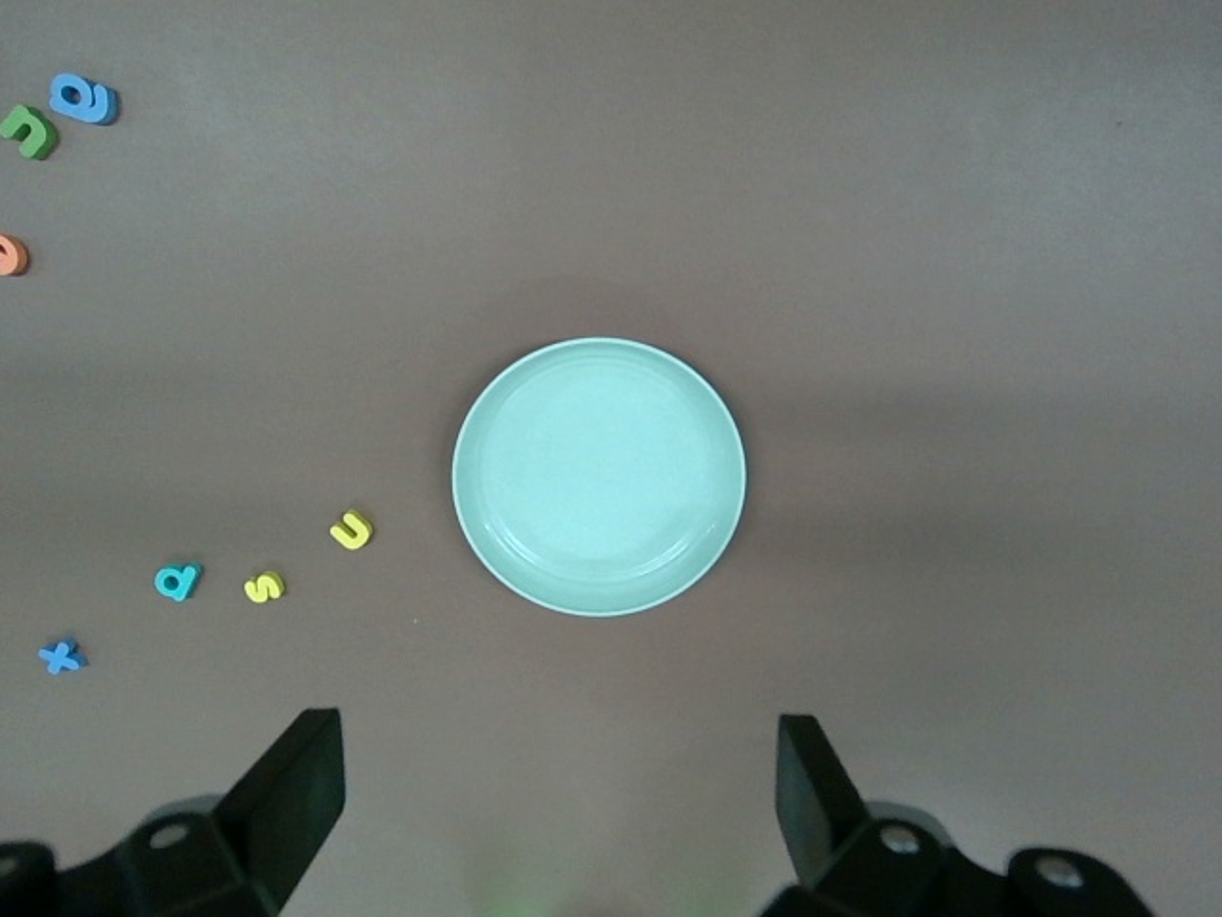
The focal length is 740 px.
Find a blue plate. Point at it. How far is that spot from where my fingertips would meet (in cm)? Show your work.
Where the fingertips would meet: pixel (567, 730), depth ≈ 16.4 cm
Blue plate: pixel (600, 467), depth ≈ 51.7 cm
Ahead = object depth - fingertip depth = 51.7 - 16.4 = 35.3 cm
Right of the fingertips ≈ 0.0 cm
Down from the fingertips ≈ -5.6 cm
Distance = √(ahead² + right² + down²) = √(35.3² + 0.0² + (-5.6)²) = 35.7 cm
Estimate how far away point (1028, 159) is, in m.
0.461
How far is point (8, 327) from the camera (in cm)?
49.0
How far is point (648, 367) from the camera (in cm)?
49.0
